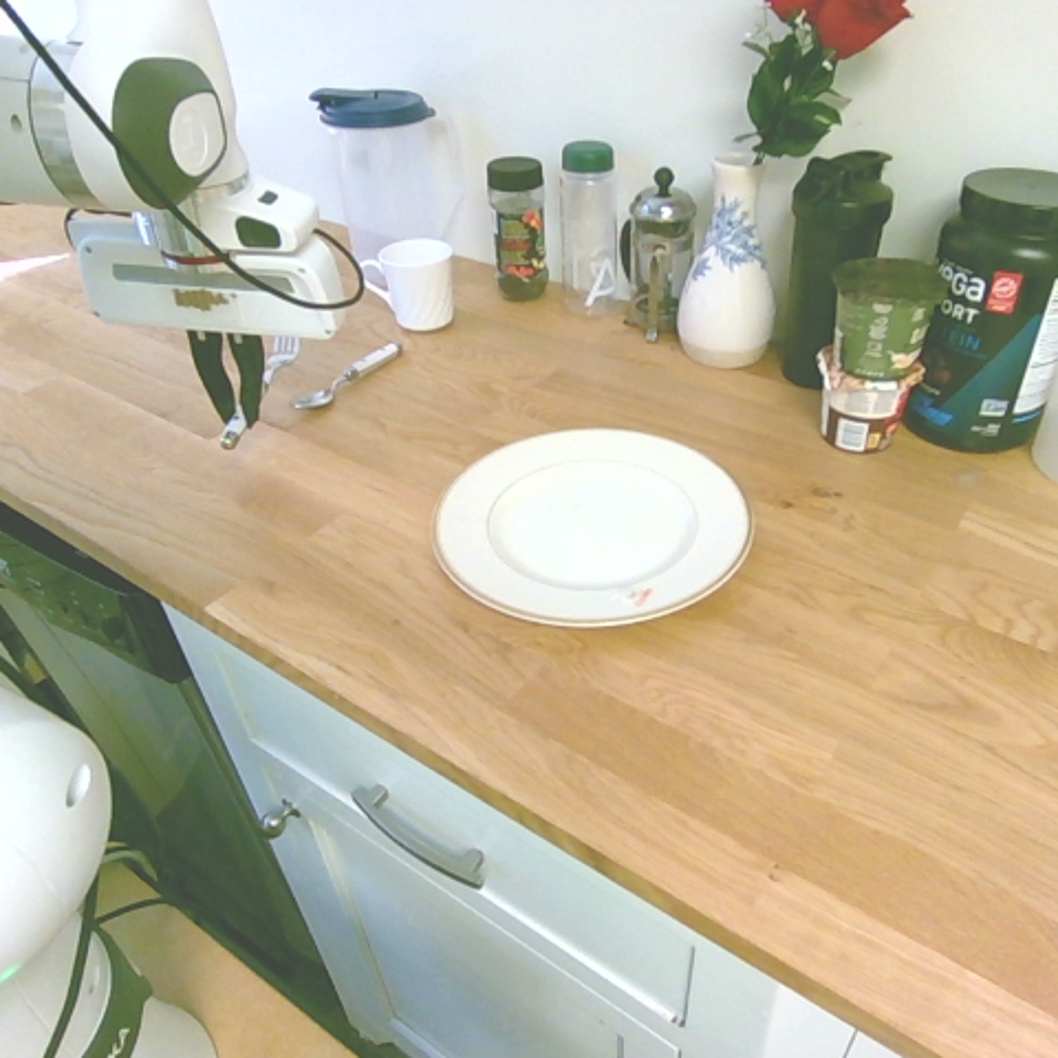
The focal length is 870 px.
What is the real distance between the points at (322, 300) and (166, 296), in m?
0.13
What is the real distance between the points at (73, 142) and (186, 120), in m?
0.07
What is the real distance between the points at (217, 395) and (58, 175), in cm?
25.4
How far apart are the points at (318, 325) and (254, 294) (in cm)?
5.2
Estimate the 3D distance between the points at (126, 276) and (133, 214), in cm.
6.6
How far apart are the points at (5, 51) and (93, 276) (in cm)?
20.3
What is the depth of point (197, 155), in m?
0.55
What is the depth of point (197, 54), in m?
0.57
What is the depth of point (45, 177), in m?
0.52
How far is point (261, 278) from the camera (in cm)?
67.8
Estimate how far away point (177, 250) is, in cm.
63.8
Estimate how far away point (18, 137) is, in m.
0.50
